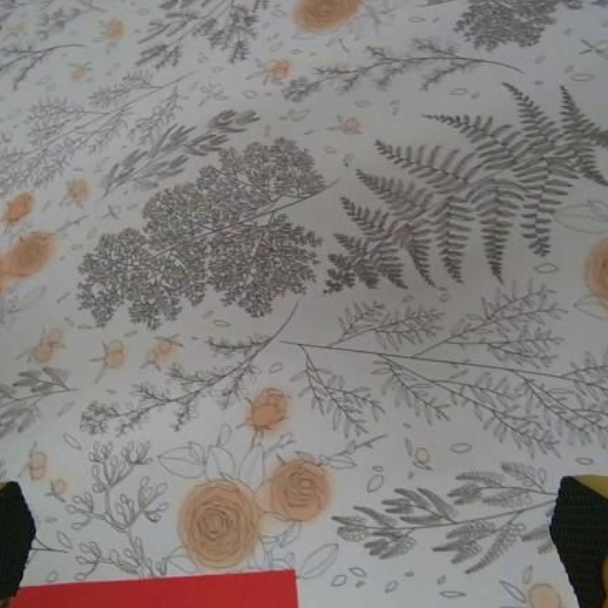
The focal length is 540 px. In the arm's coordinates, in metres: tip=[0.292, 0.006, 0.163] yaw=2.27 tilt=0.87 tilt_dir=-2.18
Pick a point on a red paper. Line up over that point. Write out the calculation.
Red paper: at (249, 601)
Going straight down, the gripper lands at: (391, 511)
Error right in the image ≈ -0.064 m
Error up in the image ≈ -0.035 m
Image right, in the arm's axes = (cos(yaw), sin(yaw)) = (cos(2.27), sin(2.27)) = (-0.644, 0.765)
Image up, in the arm's axes = (-sin(yaw), cos(yaw)) = (-0.765, -0.644)
Move = error right * image right + error up * image up = -0.064 * (-0.644, 0.765) + (-0.035) * (-0.765, -0.644) = (0.068, -0.026) m
Goal = tip + move = (0.292, 0.006) + (0.068, -0.026) = (0.360, -0.020) m
Distance to move = sqrt(0.068^2 + (-0.026)^2) = 0.073 m
Lined up before the move (within 0.02 m)? 0.073 >= 0.02, so no
